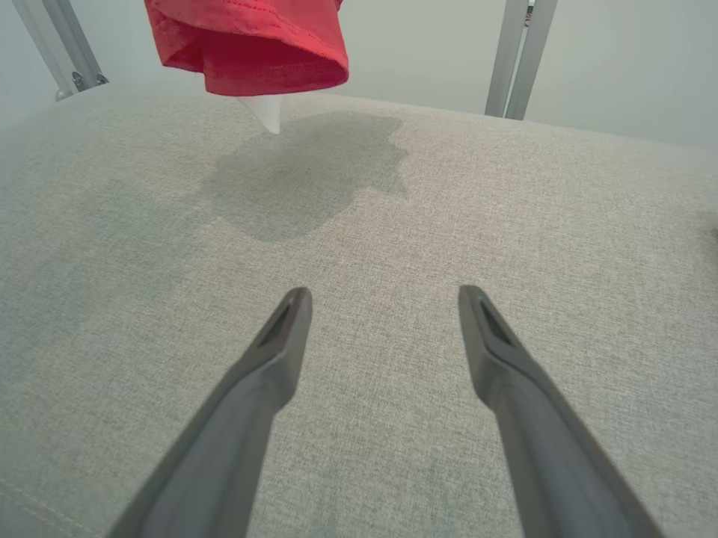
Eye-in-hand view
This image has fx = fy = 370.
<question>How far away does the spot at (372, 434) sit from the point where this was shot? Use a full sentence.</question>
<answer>The camera sees the spot at (372, 434) at a depth of 18.7 cm.</answer>
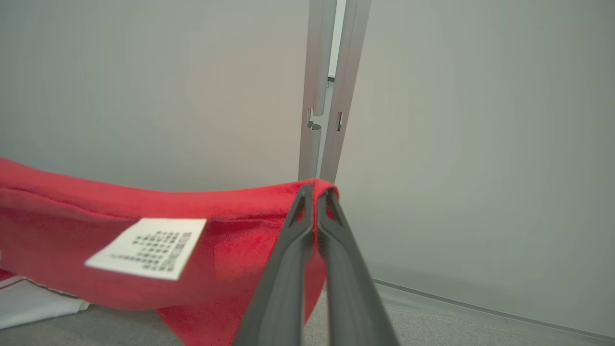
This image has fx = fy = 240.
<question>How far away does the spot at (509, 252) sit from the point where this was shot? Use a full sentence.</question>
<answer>The camera sees the spot at (509, 252) at a depth of 51.8 cm.</answer>
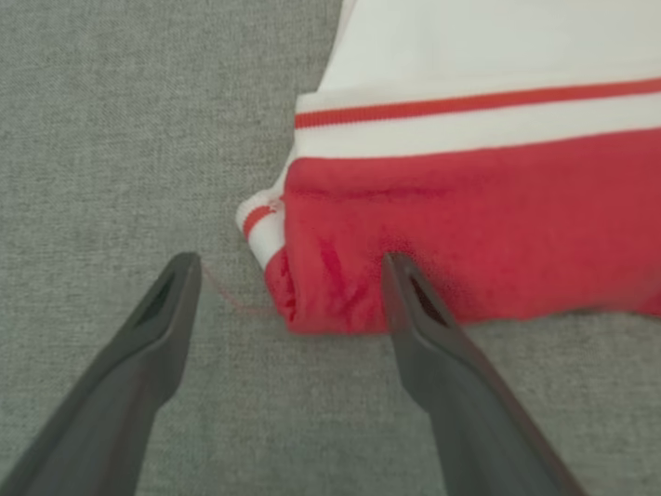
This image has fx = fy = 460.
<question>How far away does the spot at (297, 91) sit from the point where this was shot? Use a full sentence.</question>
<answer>The camera sees the spot at (297, 91) at a depth of 13.5 cm.</answer>
